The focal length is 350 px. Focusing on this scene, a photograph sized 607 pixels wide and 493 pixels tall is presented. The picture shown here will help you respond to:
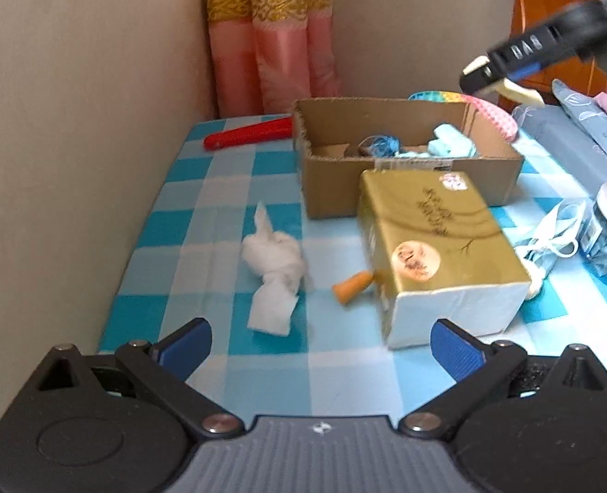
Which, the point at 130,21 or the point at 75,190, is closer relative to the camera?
the point at 75,190

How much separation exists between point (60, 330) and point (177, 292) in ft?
0.342

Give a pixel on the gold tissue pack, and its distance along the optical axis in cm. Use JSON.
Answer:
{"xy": [436, 244], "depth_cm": 20.6}

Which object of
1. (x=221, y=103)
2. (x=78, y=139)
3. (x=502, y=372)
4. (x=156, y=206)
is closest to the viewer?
(x=502, y=372)

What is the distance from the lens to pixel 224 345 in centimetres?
23.0

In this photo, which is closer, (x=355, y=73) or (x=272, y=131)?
(x=272, y=131)

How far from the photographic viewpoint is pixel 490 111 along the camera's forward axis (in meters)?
0.514

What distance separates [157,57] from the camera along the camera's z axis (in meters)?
0.346

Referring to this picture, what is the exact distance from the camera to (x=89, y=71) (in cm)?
21.1

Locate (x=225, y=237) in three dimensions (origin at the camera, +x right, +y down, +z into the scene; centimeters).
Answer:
(-7.2, -0.9, 31.3)

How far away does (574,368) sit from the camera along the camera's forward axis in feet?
0.222

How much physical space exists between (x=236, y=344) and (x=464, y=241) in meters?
0.169

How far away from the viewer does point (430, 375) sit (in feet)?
0.670

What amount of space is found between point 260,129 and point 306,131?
8.8 centimetres

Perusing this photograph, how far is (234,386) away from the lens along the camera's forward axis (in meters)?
0.207

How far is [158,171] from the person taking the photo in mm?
373

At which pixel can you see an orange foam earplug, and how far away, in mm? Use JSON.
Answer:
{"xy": [351, 288], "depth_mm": 244}

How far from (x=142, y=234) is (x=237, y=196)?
0.354 ft

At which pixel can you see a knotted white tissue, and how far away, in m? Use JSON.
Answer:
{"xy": [274, 272], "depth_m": 0.244}

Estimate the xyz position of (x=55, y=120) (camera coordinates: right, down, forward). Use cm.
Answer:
(-17.1, -8.4, 17.8)
